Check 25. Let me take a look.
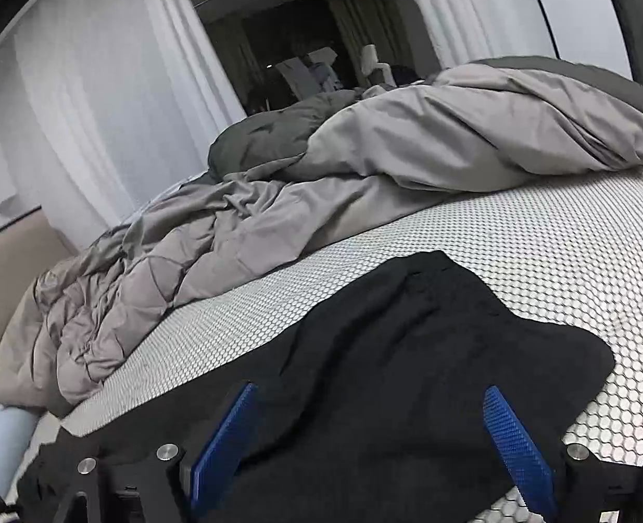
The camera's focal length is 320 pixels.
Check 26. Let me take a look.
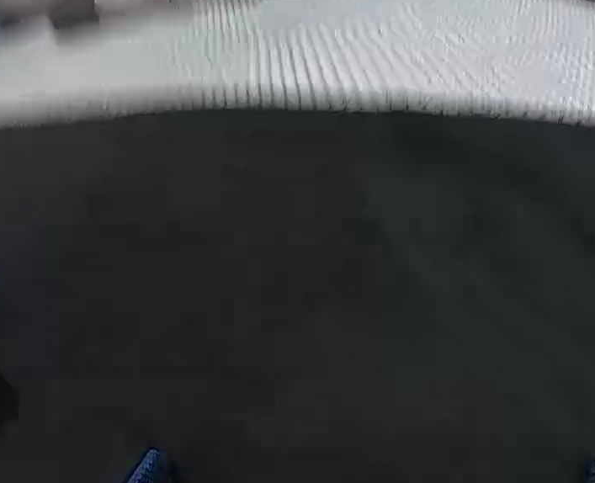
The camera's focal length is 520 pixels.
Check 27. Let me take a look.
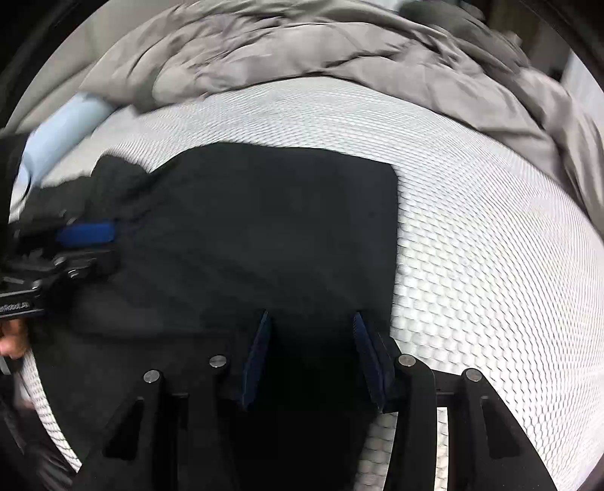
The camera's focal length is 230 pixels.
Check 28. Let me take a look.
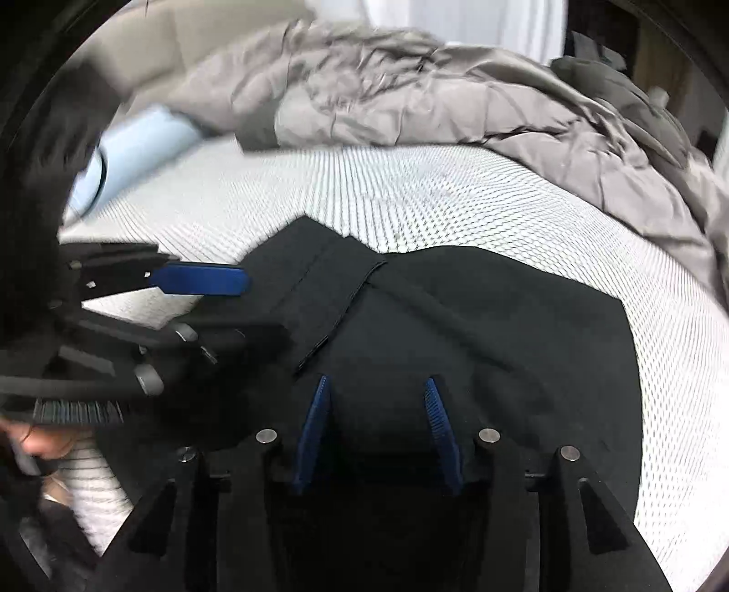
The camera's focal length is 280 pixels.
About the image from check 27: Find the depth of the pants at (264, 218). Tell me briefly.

Maybe 16.1 centimeters.

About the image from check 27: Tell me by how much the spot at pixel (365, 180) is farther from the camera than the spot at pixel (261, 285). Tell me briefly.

Estimated 4.9 centimeters.

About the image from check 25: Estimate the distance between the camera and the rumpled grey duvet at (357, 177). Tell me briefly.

57.4 centimeters from the camera.

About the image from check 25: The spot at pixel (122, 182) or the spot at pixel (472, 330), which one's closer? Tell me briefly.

The spot at pixel (472, 330) is in front.

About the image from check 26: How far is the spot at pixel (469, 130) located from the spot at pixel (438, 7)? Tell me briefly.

Roughly 25.3 centimeters.

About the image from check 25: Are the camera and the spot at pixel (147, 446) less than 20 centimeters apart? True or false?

False.

